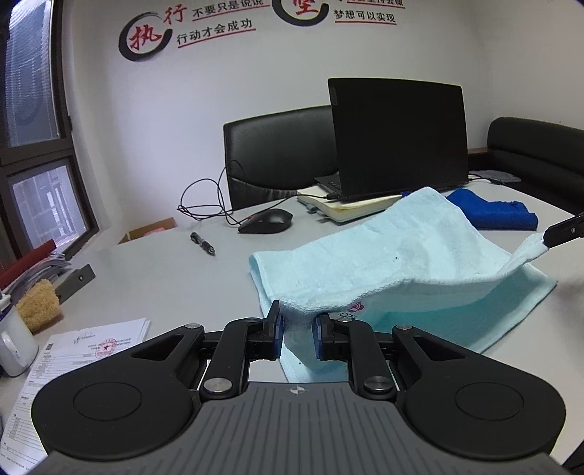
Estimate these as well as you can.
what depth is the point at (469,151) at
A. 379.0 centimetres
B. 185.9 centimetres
B
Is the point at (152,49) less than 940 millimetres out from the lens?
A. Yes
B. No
B
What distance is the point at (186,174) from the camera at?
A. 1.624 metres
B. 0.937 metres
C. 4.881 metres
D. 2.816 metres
A
